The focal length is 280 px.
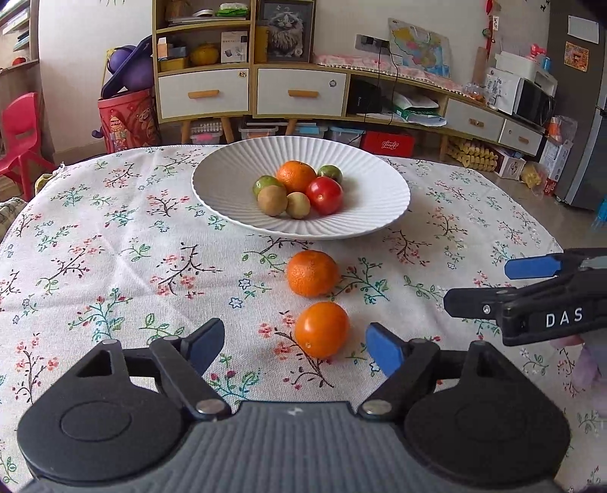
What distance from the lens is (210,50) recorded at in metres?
0.92

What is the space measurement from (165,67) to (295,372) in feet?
3.87

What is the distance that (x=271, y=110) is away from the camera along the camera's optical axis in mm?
1047

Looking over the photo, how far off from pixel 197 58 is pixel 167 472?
1.31 metres

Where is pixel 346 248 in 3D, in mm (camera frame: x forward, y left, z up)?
(245, -45, 9)

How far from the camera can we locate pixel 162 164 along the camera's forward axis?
1.129ft

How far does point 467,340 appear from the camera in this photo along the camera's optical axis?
7.13 inches

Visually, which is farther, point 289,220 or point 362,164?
point 362,164

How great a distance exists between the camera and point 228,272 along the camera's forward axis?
0.21m

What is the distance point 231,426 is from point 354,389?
11.9cm

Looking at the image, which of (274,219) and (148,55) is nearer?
(274,219)

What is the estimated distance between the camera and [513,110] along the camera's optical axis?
3.595 ft

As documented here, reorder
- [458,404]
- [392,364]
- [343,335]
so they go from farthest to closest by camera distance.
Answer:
[343,335] > [392,364] > [458,404]

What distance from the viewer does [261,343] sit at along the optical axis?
0.569ft

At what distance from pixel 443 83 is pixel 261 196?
1417 millimetres

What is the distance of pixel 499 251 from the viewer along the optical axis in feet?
0.90

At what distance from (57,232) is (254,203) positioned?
23.0 cm

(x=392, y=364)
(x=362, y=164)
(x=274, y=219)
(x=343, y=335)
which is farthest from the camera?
(x=362, y=164)

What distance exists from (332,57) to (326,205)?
1128mm

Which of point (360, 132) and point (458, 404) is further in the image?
point (360, 132)

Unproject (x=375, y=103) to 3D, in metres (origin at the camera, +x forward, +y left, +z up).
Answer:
(1.125, -0.368, 0.722)

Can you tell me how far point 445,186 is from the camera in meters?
0.39

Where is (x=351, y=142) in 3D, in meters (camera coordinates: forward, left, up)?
(1.245, -0.269, 0.559)
